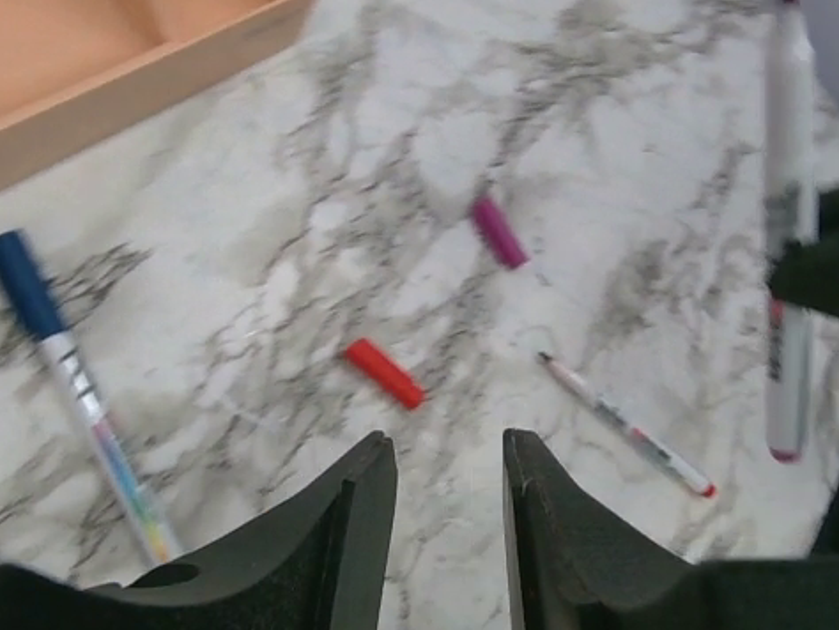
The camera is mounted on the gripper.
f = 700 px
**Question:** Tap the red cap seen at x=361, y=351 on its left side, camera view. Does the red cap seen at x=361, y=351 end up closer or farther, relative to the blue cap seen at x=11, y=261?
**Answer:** Farther.

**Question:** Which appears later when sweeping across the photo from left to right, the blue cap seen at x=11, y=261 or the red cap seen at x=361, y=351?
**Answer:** The red cap.

